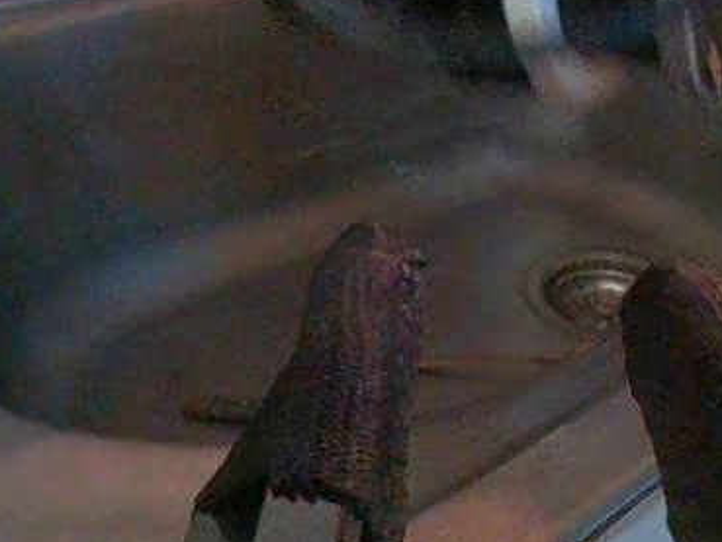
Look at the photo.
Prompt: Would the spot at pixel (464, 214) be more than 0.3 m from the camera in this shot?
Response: yes

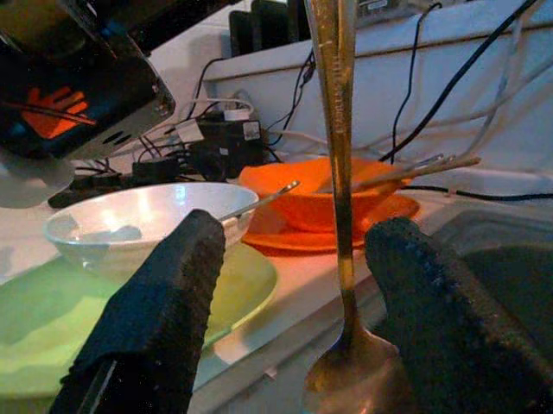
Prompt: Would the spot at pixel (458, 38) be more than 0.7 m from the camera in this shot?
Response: no

